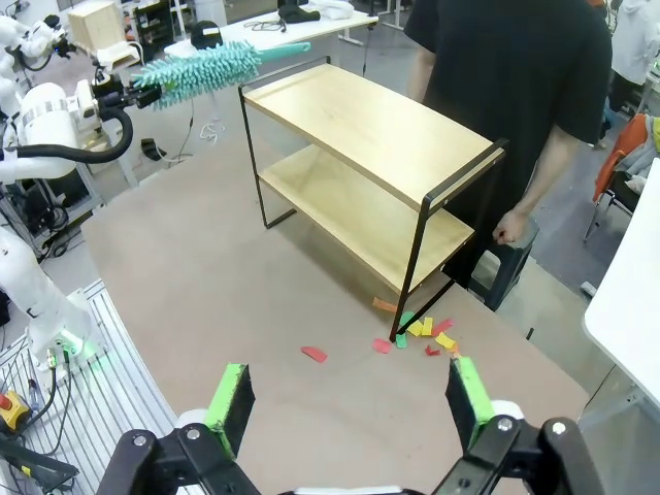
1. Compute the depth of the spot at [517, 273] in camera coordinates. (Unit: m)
1.570 metres.
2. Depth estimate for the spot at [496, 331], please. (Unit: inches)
27.0 inches.
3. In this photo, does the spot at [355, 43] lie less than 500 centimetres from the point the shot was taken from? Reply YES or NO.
YES.
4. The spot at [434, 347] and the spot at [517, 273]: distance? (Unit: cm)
112.5 centimetres.
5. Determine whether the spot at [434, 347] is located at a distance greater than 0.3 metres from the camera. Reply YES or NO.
YES.
